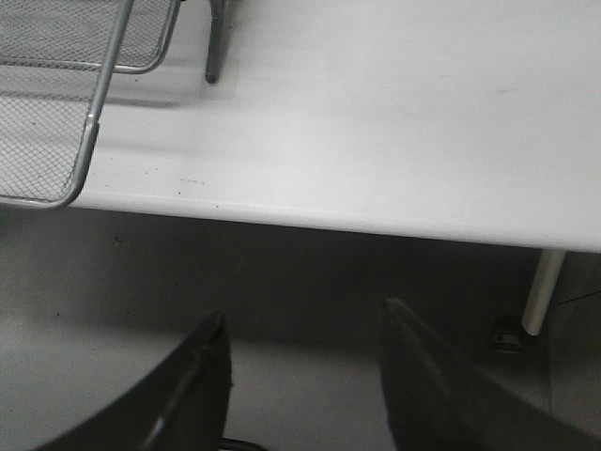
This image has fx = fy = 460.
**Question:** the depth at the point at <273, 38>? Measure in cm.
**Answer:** Roughly 41.0 cm

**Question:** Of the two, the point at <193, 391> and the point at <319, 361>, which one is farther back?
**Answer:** The point at <319, 361>

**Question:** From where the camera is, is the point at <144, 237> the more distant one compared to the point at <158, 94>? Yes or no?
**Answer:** Yes

